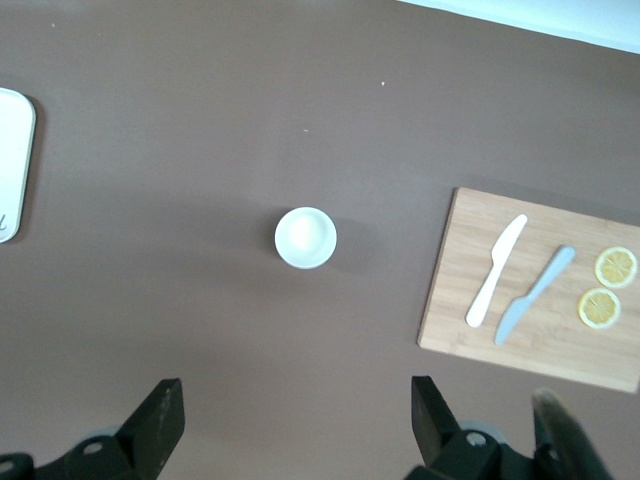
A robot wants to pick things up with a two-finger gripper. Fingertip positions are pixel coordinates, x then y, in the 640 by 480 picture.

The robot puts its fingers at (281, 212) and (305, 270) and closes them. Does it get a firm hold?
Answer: Yes

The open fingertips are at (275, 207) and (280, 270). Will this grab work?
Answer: No

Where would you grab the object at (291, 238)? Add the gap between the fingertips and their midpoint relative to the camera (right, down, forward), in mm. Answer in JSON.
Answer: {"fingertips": [[317, 268], [319, 205]], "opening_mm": 90, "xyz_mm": [-6, -6, 551]}

